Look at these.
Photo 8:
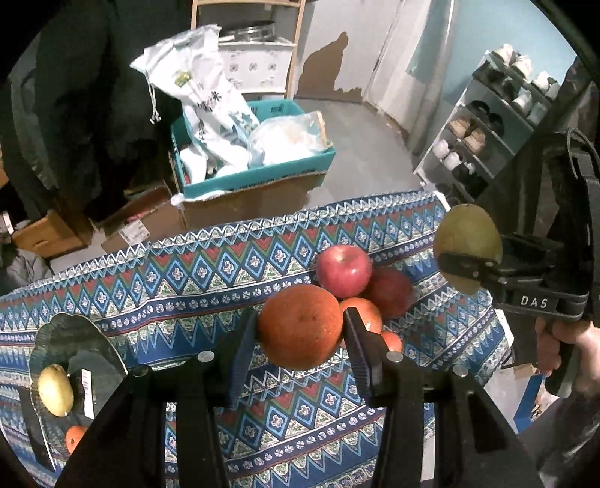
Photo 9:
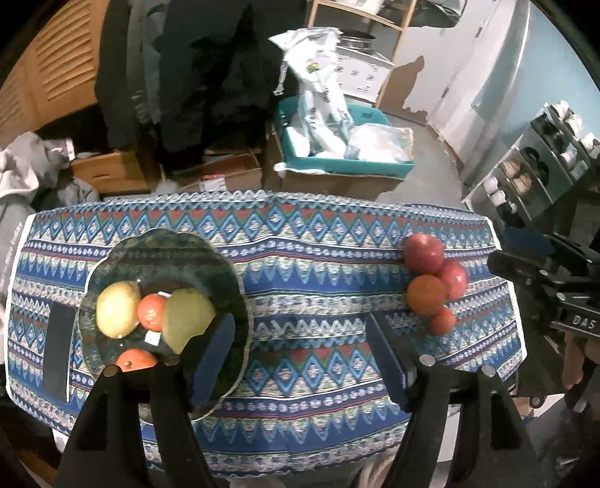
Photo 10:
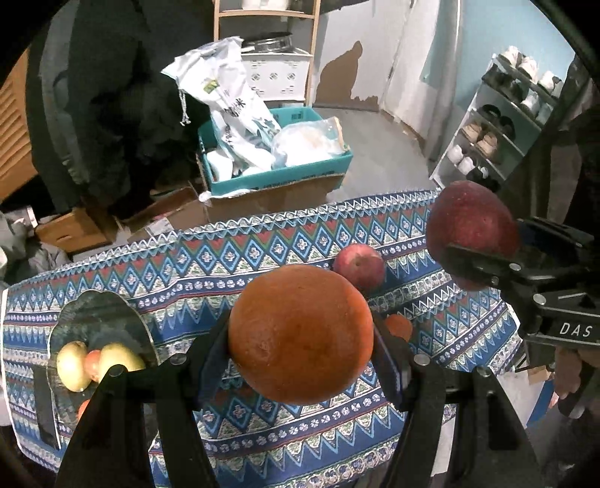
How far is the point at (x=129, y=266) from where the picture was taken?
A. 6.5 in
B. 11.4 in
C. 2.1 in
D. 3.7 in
B
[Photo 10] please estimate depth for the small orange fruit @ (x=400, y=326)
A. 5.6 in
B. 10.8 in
B
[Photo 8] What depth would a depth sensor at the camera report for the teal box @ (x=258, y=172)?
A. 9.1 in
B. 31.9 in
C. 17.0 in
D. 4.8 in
C
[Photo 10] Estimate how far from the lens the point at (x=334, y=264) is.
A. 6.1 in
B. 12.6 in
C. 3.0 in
B
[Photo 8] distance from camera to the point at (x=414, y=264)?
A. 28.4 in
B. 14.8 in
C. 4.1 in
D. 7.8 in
B
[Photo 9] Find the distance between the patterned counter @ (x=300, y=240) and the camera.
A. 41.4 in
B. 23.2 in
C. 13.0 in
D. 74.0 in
C
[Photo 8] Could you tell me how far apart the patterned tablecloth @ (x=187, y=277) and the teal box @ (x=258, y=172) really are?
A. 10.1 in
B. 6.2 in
A
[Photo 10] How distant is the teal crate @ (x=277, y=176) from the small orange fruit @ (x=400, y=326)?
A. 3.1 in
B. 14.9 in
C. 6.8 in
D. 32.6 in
B
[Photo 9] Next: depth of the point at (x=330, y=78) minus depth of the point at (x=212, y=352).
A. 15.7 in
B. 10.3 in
A
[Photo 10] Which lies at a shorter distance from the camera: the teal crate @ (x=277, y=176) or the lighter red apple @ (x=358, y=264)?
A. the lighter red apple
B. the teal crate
A
